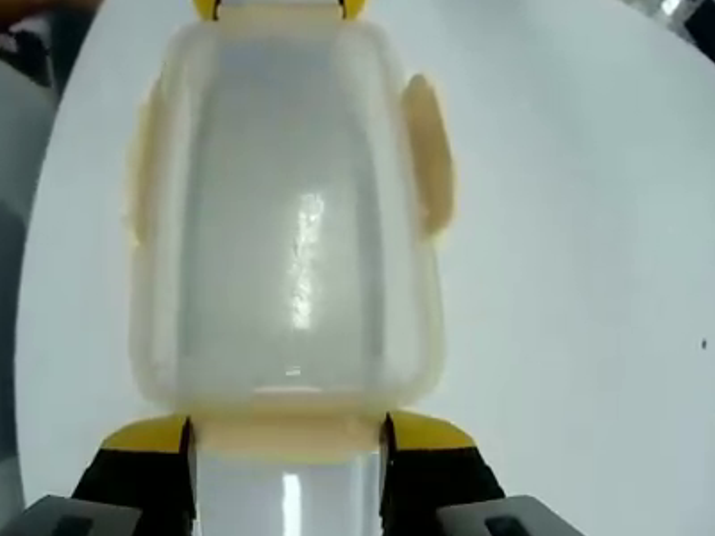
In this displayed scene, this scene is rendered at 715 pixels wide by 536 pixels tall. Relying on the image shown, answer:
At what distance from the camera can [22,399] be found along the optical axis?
16.1cm

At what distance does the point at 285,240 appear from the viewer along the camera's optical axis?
165mm

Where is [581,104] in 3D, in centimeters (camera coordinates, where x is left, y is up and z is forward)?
(-21.9, 14.3, 28.7)

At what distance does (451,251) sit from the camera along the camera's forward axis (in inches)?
9.03

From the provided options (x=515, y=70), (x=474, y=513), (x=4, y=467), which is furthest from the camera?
(x=515, y=70)

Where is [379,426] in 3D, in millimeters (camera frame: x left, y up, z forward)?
(-8, -49, 111)

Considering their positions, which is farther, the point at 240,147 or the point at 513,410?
the point at 513,410

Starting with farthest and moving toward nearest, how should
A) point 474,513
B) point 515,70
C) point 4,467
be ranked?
1. point 515,70
2. point 4,467
3. point 474,513

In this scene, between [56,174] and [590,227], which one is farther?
[590,227]

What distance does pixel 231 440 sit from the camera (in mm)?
105

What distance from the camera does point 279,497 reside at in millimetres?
183

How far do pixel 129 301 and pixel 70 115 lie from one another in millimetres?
155

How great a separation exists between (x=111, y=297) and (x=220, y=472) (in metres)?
0.121

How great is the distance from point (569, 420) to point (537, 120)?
8.93 inches

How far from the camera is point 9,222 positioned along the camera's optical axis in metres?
0.183

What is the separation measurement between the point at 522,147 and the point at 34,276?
356mm

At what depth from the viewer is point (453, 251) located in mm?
230

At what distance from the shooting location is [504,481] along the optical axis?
206 millimetres

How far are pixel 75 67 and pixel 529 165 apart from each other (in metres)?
0.368

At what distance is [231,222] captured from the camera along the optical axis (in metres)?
0.163

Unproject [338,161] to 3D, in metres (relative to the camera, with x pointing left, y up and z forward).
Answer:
(0.008, 0.051, 0.178)

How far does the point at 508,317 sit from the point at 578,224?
0.099m

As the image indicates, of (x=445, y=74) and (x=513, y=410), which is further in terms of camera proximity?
(x=445, y=74)
